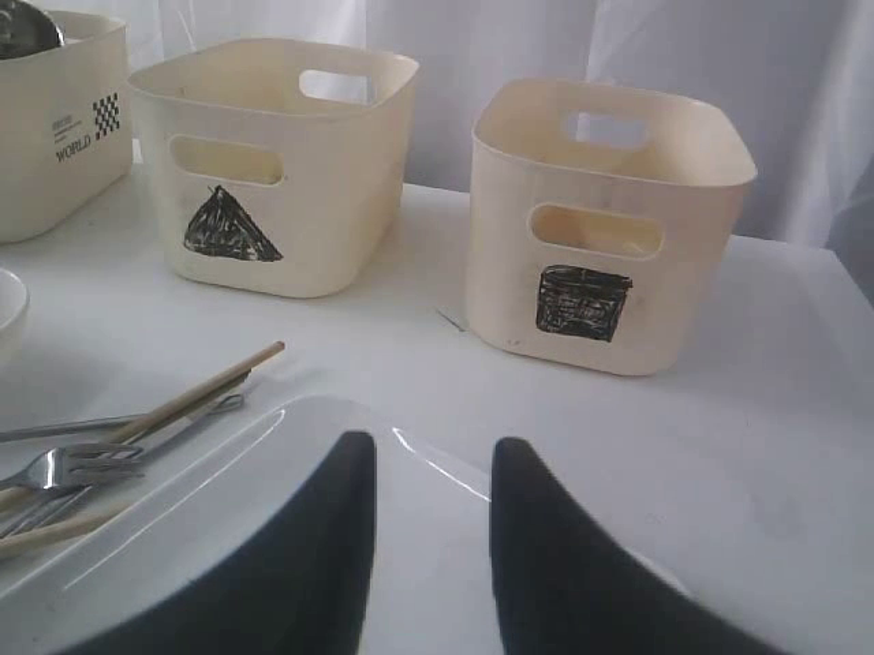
the square-marked tub at 601,179 measured width: 14.6 cm.
real distance the large white square plate at 234,478 to the square-marked tub at 601,179: 23.9 cm.
